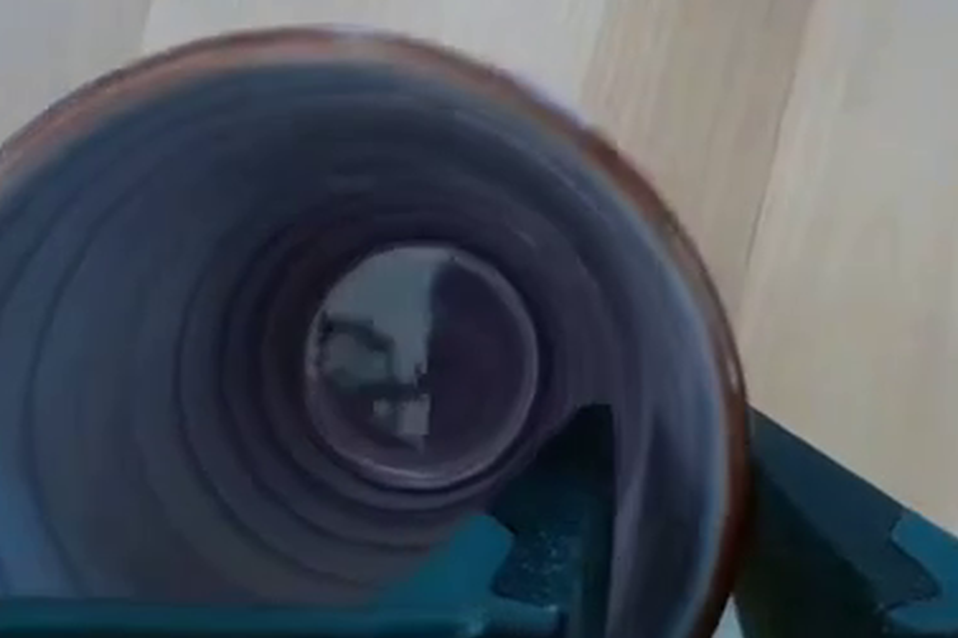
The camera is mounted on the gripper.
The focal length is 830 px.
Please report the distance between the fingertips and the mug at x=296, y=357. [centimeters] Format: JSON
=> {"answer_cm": 9.3}
